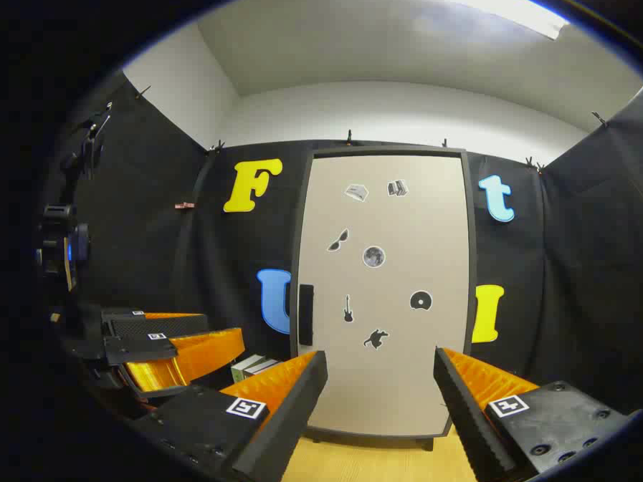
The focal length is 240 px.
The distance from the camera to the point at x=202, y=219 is 1107 mm.
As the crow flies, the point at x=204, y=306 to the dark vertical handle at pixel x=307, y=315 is 844 mm.
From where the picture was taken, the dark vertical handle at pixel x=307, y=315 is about 444 mm away.
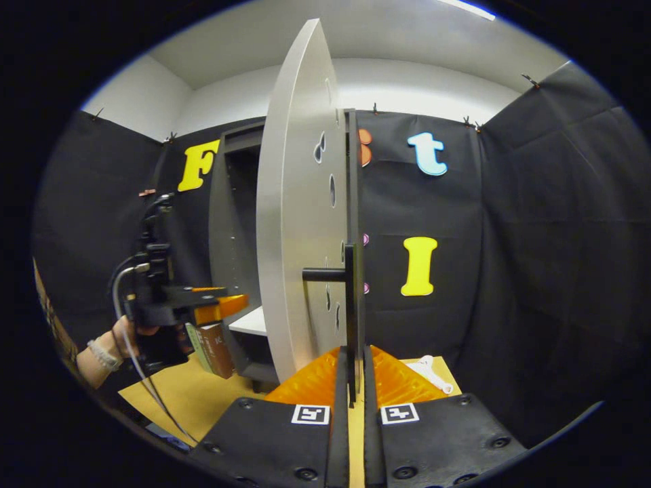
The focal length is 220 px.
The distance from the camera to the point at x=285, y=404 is 63 mm.
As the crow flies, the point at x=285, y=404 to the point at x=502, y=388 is 1159 mm.
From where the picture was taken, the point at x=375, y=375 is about 90 mm away.
